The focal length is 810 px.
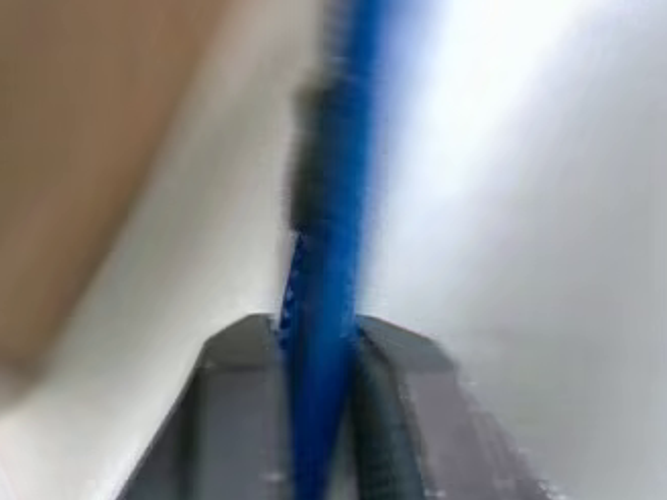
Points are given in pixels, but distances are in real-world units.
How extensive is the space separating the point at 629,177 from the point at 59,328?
0.268 ft

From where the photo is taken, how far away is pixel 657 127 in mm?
116

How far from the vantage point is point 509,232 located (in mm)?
106

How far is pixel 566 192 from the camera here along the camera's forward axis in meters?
0.110

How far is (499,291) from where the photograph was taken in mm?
102

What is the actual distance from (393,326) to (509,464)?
0.102 ft

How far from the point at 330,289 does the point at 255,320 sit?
0.011 metres

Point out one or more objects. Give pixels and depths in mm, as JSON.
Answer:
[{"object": "cutter", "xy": [340, 185], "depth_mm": 109}]

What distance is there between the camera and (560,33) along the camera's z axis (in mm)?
121

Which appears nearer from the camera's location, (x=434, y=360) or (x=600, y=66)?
(x=434, y=360)

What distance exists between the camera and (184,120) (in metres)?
0.117

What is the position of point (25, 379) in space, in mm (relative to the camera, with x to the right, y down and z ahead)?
(-43, 18, 109)

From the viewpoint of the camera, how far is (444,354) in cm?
9.3

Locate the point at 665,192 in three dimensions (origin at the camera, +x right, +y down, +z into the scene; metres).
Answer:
(0.044, -0.008, 0.112)

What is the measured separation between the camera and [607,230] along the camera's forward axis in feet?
0.356

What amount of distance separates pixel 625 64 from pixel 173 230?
0.069 meters
